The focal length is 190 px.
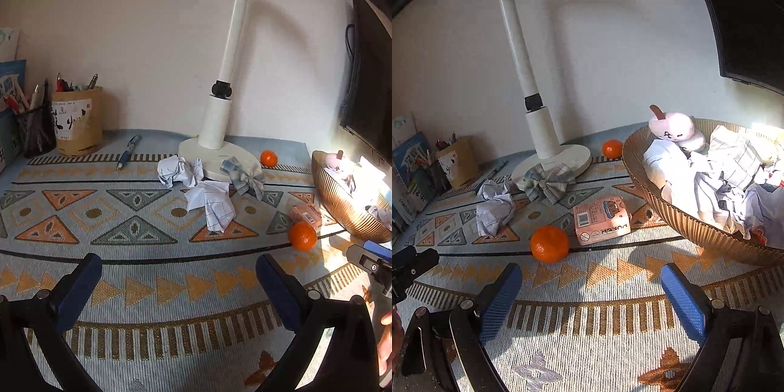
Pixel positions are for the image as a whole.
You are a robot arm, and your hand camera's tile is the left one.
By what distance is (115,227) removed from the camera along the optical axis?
181mm

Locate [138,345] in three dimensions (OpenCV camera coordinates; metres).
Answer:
(-0.039, 0.108, 0.097)

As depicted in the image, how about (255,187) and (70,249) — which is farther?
(255,187)

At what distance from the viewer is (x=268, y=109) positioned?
40.7 cm

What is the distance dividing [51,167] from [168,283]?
10.66 inches

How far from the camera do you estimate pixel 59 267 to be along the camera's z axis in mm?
126

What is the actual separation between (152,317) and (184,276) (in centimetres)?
4.8

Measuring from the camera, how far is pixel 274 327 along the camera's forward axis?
123 mm

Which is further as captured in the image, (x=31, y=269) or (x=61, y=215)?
(x=61, y=215)

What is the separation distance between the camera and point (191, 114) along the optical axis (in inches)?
14.97

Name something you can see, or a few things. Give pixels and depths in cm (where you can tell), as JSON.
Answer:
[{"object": "pink packet", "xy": [306, 214], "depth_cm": 23.7}, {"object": "dark monitor", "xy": [382, 99]}, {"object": "white lamp", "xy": [217, 142], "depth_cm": 34.6}, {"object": "gold ribbed bowl", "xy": [339, 205]}, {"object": "blue pen", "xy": [128, 152], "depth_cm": 29.9}, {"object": "checked fabric bow", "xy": [244, 178], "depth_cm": 26.7}]

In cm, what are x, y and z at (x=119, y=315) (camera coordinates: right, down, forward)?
(-5.7, 9.2, 11.2)

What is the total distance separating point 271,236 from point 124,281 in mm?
176

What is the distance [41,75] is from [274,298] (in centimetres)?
49.3

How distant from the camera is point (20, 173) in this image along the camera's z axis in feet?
0.692

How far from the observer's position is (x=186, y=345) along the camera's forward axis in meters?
0.105

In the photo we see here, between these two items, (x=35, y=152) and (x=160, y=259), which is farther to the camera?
(x=35, y=152)

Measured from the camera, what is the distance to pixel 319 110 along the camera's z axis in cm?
42.8
